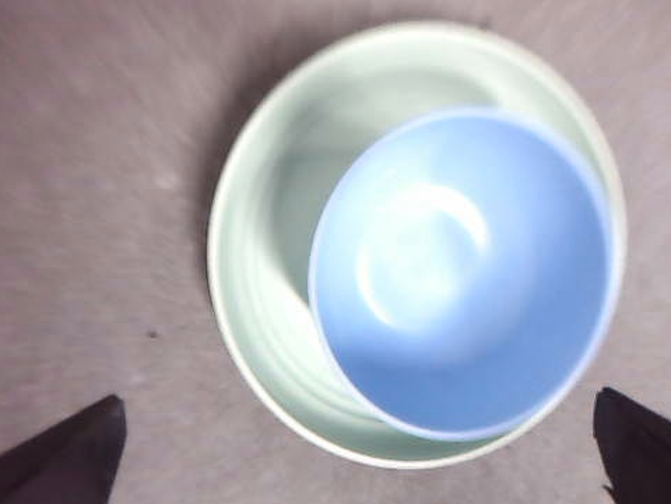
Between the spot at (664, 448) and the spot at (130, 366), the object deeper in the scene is the spot at (130, 366).
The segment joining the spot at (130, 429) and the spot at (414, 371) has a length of 0.13 meters.
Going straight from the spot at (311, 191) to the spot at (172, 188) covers 0.06 meters.
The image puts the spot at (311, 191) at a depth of 0.30 meters.
